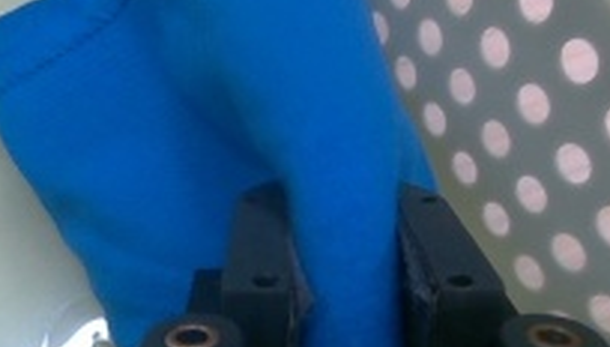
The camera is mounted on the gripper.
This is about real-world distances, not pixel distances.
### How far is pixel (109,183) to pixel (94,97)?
~2.4 centimetres

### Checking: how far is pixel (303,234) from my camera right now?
~9.0 centimetres

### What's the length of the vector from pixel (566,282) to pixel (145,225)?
~9.5 centimetres

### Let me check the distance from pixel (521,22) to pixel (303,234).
~7.5 centimetres

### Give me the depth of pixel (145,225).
~14.0 centimetres

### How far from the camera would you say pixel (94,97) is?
~15.3 centimetres

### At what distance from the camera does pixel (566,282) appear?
~14.8 centimetres

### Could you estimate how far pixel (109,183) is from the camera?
~14.4 centimetres

